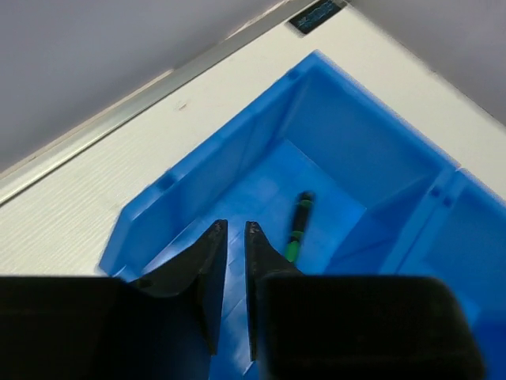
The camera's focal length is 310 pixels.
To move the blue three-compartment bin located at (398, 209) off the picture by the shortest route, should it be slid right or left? Right
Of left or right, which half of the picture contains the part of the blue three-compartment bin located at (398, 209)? Right
